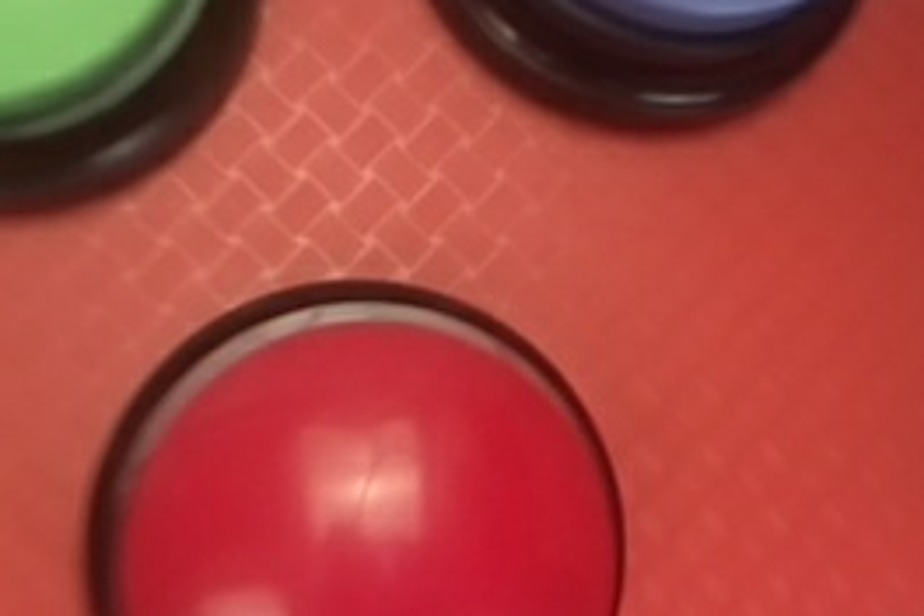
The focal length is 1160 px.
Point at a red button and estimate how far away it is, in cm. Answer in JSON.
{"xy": [358, 544], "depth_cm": 15.7}
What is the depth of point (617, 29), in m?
0.18
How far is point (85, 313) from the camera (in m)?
0.20
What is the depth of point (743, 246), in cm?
21.2
